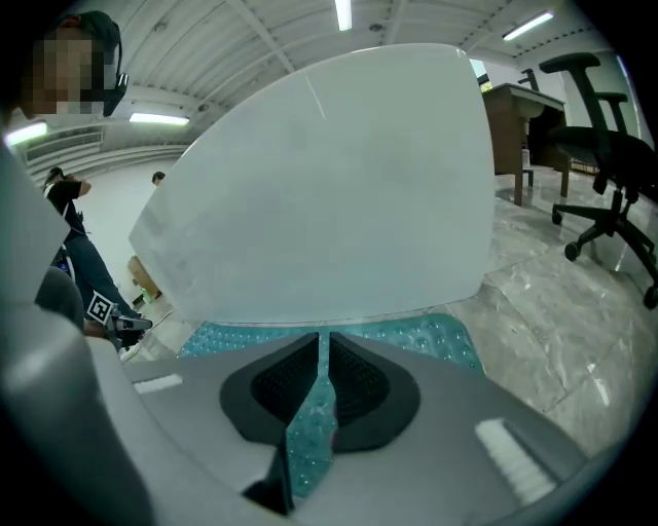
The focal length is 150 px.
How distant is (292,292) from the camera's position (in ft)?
1.351

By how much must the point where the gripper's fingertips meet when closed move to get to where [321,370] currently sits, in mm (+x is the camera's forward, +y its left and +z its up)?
(207, 6, -201)

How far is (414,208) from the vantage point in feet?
0.866

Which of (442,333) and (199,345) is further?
(199,345)

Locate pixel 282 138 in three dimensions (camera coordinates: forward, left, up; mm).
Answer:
(229, 79, 214)

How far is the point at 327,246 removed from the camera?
330mm

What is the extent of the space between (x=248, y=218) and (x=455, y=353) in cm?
53.4

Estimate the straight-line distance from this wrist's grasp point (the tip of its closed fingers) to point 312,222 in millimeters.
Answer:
240

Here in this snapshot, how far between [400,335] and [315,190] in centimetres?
37.0

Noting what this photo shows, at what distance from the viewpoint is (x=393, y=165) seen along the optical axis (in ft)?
0.758

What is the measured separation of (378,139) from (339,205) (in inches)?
5.30

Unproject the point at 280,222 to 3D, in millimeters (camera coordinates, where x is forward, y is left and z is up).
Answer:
(317, 99, 79)

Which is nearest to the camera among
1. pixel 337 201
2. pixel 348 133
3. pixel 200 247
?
pixel 348 133

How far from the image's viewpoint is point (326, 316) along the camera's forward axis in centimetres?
43.8

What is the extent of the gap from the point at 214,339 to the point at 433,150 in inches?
33.32

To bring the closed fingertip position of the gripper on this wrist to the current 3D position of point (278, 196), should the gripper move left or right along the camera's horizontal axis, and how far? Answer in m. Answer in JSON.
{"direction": "left", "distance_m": 0.089}

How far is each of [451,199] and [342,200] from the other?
215 mm

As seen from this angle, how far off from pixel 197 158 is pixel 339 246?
0.385 meters

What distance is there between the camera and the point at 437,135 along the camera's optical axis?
7.40 inches

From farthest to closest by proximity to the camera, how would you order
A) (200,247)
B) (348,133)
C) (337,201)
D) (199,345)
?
(199,345)
(200,247)
(337,201)
(348,133)

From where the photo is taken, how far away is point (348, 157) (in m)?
0.236

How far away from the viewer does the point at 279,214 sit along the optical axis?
0.308 m

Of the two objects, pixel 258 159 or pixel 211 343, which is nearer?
pixel 258 159

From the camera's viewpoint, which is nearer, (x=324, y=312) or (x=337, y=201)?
(x=337, y=201)

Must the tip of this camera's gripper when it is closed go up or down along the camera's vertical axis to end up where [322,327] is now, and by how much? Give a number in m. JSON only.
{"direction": "down", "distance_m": 0.142}

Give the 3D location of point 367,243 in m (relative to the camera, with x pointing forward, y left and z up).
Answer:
(0.315, -0.084, 0.032)

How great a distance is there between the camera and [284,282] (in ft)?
1.307
